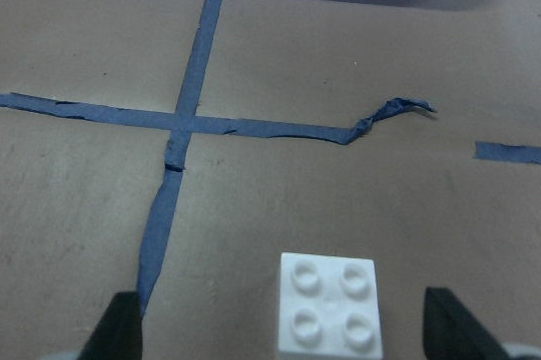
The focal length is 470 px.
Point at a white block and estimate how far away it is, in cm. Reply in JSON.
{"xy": [329, 311], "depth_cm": 14.8}
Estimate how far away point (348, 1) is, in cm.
28.0
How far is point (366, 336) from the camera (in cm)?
14.1
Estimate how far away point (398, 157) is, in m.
0.211
